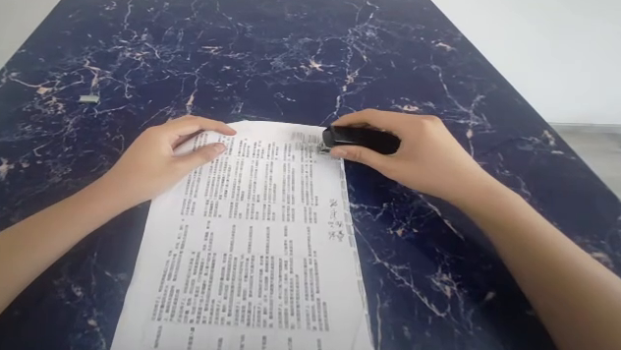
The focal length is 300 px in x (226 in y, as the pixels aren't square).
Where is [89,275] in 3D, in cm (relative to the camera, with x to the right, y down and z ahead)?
(-20.3, 12.2, 28.8)

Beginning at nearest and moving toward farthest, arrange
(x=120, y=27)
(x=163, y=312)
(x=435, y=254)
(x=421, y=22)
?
(x=163, y=312) < (x=435, y=254) < (x=120, y=27) < (x=421, y=22)

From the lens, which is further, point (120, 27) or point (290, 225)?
point (120, 27)

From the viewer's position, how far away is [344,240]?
1.157ft

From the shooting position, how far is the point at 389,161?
0.316m

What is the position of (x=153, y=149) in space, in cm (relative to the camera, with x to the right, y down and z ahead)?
(-15.3, -3.0, 28.0)

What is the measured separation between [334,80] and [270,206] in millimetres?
274

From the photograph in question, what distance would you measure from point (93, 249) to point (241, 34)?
46.9 centimetres

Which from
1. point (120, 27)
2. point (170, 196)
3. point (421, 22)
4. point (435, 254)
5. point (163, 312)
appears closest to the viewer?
point (163, 312)

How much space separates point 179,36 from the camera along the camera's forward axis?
44.6 centimetres

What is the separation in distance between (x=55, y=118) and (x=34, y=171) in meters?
0.097

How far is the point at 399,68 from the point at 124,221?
492 mm

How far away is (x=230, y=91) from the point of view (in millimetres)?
410

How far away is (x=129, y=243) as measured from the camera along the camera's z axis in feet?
0.994

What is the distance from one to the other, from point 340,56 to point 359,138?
0.262 metres

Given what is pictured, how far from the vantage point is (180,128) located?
0.958 ft

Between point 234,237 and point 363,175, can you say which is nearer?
point 234,237

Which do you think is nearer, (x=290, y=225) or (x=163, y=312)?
(x=163, y=312)

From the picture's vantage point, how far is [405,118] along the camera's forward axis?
0.983 feet

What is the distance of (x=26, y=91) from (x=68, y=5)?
295 mm

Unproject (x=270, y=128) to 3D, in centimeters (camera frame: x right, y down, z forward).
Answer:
(-4.8, -7.2, 36.3)

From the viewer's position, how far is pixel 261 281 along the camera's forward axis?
0.318 metres

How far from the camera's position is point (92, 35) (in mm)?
411
